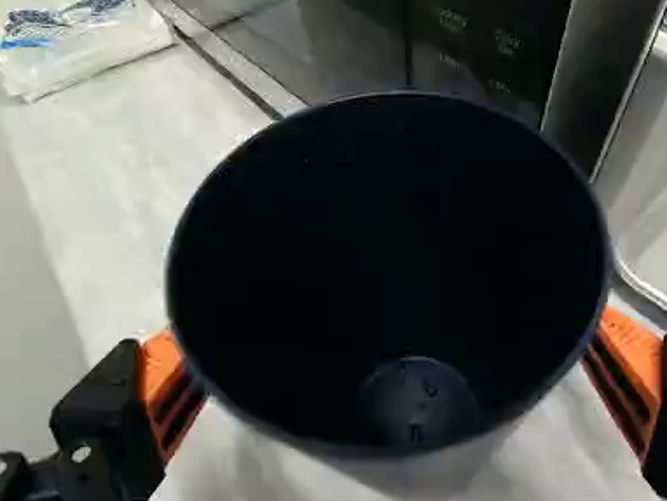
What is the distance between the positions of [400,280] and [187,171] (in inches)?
9.69

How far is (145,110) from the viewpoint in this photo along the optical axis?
1.385 feet

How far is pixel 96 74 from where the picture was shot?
476 millimetres

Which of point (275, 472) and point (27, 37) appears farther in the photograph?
point (27, 37)

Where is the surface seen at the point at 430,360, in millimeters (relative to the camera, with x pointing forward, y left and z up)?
(224, -52, -58)

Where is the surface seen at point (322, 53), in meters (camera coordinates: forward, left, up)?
(0.228, 0.006, 0.111)

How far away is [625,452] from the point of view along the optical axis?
190mm

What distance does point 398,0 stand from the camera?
0.147 metres

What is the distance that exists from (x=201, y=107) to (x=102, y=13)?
0.655ft

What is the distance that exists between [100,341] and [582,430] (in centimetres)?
27.8

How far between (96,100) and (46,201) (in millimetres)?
136

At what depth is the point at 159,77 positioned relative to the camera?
17.89 inches

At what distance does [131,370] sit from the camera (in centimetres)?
13.1

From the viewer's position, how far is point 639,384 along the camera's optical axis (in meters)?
0.116

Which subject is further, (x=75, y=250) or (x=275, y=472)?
(x=75, y=250)

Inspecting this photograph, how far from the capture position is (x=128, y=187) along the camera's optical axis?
36.1 cm

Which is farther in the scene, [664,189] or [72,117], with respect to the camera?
[72,117]

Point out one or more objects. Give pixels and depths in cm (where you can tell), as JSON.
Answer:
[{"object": "pale counter", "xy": [89, 147], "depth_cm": 40.1}, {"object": "dark cup", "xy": [388, 280], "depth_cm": 18.0}, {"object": "clear plastic bag", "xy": [72, 35]}]
